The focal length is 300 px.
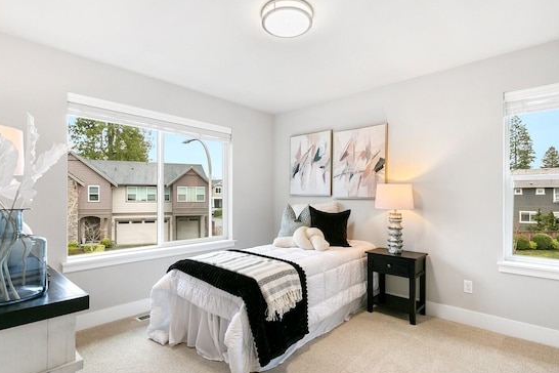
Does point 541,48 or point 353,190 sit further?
point 353,190

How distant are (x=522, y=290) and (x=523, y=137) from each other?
1.34m

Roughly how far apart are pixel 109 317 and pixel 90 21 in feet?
8.30

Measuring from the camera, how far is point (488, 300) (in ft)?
8.76

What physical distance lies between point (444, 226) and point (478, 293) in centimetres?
67

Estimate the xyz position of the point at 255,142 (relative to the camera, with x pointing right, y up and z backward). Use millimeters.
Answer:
(-343, 621, -4330)

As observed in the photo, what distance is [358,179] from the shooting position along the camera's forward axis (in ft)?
11.7

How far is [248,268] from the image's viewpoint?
7.26 ft

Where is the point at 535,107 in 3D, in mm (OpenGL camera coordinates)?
(2211, 680, -2563)

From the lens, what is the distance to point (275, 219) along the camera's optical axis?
14.8ft

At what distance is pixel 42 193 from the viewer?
2.53 m

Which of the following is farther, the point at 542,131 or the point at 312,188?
the point at 312,188

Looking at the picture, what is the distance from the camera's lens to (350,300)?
2841mm

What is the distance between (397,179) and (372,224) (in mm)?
598

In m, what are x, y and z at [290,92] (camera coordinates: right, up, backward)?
(0.13, 1.12, -3.63)

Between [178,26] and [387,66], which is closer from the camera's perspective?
[178,26]

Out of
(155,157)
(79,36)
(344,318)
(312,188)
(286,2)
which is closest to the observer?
(286,2)

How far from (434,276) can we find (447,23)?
7.47 feet

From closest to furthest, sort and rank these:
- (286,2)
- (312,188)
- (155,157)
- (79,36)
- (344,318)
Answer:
1. (286,2)
2. (79,36)
3. (344,318)
4. (155,157)
5. (312,188)

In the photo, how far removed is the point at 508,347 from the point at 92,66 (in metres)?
4.33

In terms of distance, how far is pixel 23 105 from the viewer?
2.47 m

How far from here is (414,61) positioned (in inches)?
110

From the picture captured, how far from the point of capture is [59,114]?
2658mm
